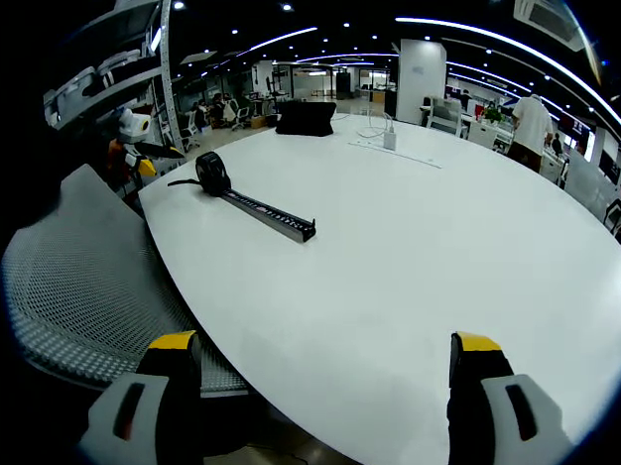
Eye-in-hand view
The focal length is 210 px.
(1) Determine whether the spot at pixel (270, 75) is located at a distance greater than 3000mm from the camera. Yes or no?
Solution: Yes
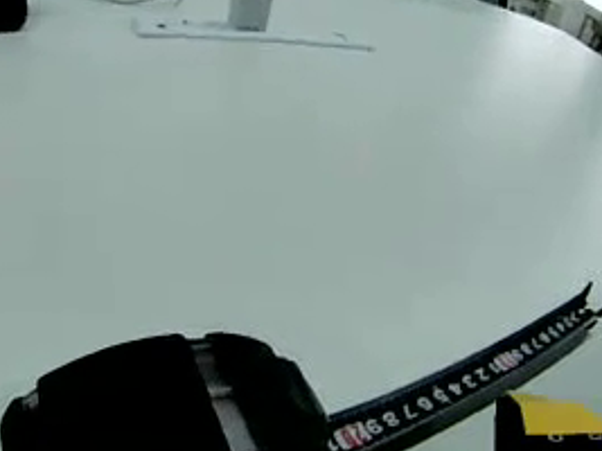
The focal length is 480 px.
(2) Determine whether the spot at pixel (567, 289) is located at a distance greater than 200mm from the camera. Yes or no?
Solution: Yes
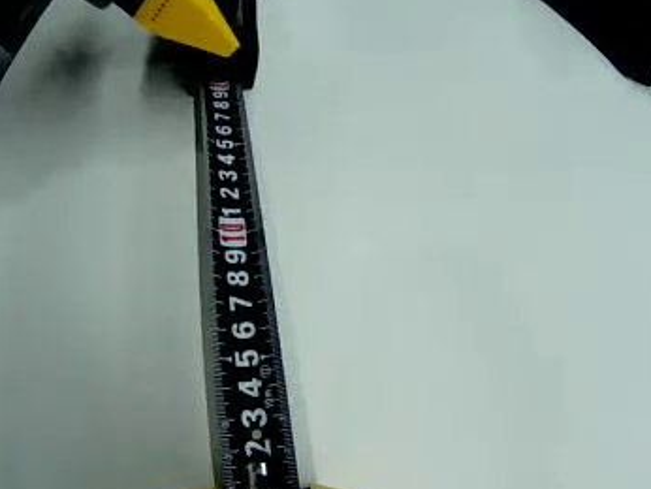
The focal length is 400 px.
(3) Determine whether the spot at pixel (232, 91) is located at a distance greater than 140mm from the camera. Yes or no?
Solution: Yes
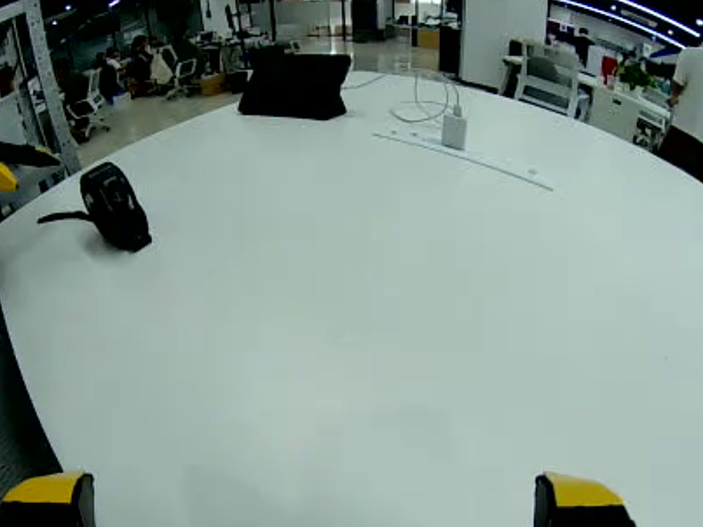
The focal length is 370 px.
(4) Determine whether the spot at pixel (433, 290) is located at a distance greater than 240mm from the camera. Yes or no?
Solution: Yes
